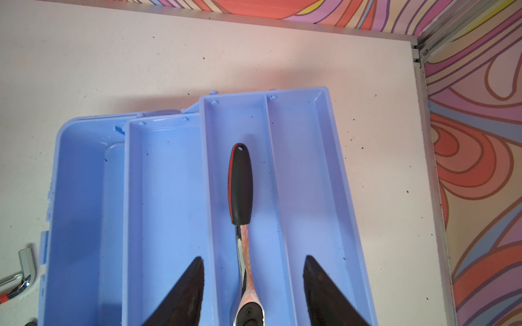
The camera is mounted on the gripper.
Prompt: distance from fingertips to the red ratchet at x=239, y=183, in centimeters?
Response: 7.3 centimeters.

